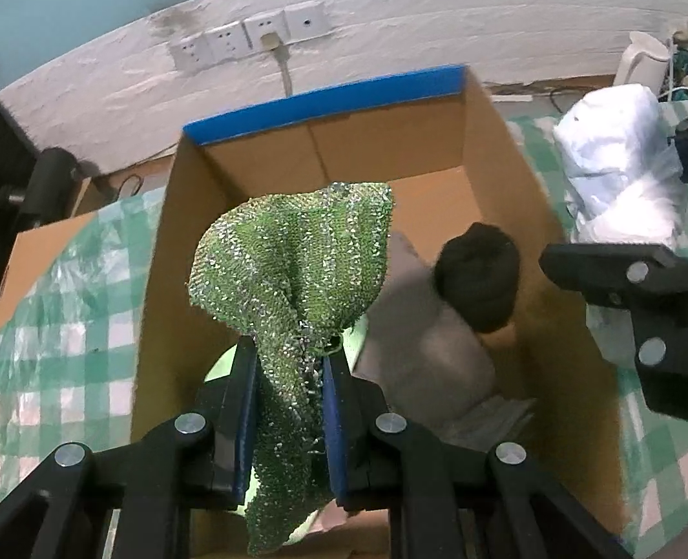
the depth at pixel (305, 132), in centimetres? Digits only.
29.2
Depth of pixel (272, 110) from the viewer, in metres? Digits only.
0.270
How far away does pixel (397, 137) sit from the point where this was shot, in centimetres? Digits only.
30.6
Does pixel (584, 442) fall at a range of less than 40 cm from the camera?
yes
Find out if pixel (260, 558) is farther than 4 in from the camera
yes
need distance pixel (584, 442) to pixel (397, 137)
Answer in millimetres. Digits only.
256
